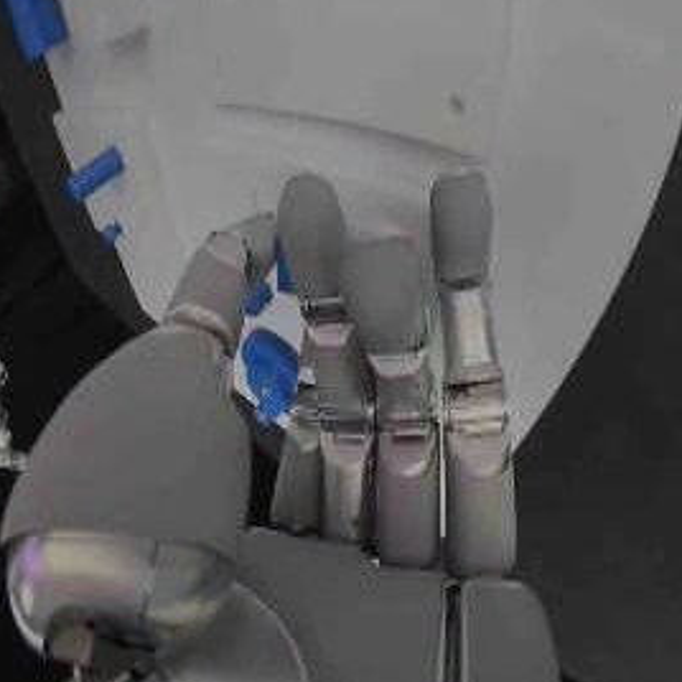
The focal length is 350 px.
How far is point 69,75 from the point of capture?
0.512 ft

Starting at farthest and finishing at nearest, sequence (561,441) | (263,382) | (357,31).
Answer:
(263,382)
(561,441)
(357,31)

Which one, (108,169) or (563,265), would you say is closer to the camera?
(563,265)

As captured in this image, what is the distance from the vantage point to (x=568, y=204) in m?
0.09

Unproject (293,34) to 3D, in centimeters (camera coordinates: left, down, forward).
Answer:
(1.1, -7.5, 9.1)

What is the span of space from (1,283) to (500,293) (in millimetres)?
1509

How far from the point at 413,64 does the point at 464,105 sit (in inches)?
0.62

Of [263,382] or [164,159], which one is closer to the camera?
[164,159]

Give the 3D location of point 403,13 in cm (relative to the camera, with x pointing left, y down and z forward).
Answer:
(-1.9, -6.7, 7.6)

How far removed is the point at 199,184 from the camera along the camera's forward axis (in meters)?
0.15

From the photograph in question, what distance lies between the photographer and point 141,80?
5.21 inches

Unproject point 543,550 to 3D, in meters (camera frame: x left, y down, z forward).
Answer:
(-0.129, 0.101, 0.187)

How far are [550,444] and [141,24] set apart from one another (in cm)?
23.5

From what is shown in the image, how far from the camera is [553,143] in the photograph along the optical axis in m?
0.08

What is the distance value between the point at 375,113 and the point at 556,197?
0.06 m

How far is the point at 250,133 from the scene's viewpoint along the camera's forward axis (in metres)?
0.12

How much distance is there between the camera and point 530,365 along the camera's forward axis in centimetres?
12.7

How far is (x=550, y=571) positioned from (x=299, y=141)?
0.24 meters

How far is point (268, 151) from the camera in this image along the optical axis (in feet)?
0.41

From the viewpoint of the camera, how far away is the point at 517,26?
2.77 inches

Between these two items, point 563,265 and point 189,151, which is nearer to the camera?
point 563,265

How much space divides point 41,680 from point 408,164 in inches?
37.39

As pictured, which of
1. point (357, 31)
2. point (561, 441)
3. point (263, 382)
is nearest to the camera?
point (357, 31)
